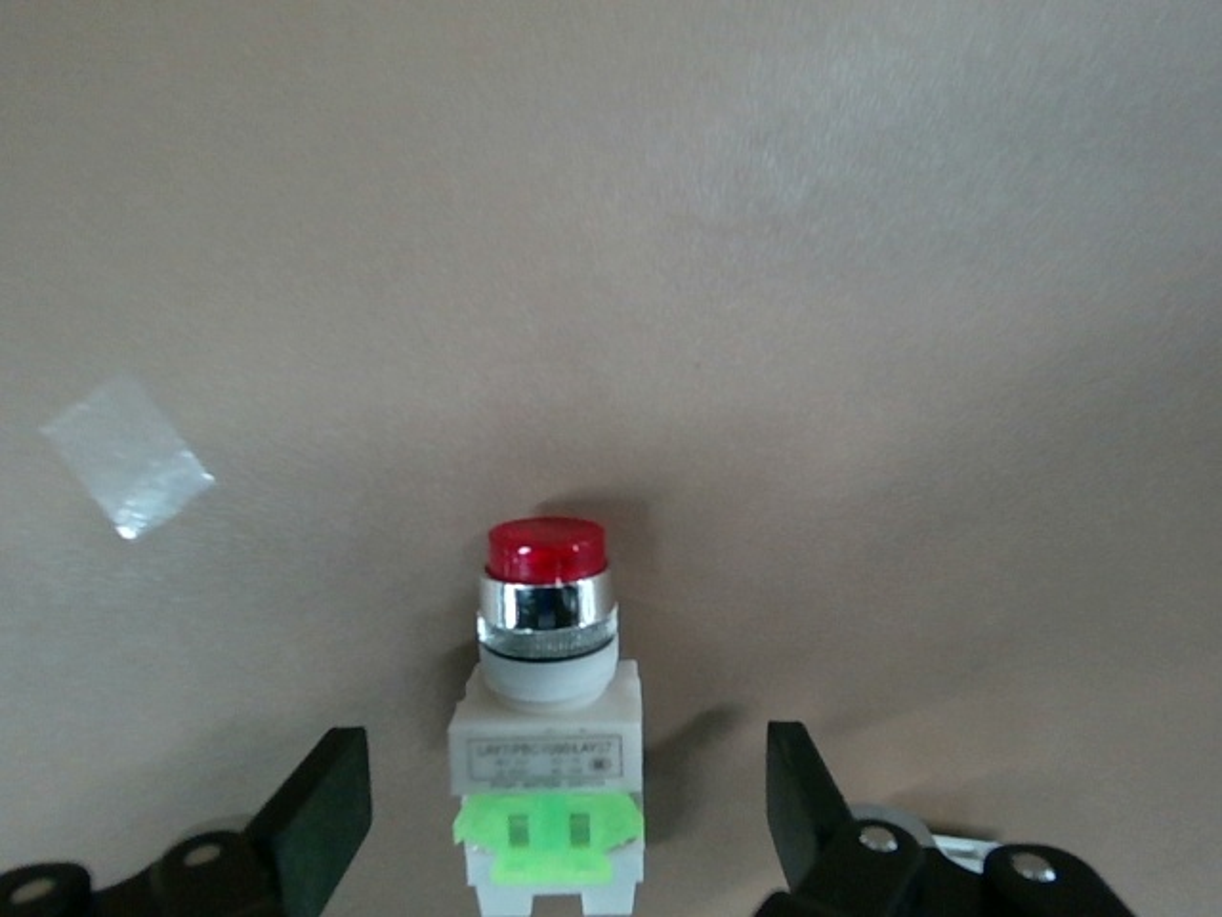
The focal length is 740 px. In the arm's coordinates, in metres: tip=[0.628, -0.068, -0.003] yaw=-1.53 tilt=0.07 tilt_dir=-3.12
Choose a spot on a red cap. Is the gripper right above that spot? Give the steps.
Red cap: at (548, 549)
Going straight down, the gripper lands at: (570, 746)
Offset right in the picture: about -0.001 m
Offset up in the picture: about 0.051 m
Picture right, in the arm's axes = (cos(yaw), sin(yaw)) = (cos(-1.53), sin(-1.53)) = (0.041, -0.999)
Picture up, in the arm's axes = (-sin(yaw), cos(yaw)) = (0.999, 0.041)
Move = offset right * picture right + offset up * picture up = -0.001 * (0.041, -0.999) + 0.051 * (0.999, 0.041) = (0.051, 0.003) m
Target = tip + move = (0.628, -0.068) + (0.051, 0.003) = (0.679, -0.065) m
Length of the move = sqrt(0.051^2 + 0.003^2) = 0.051 m
Lined up (within 0.02 m)? 0.051 >= 0.02, so no
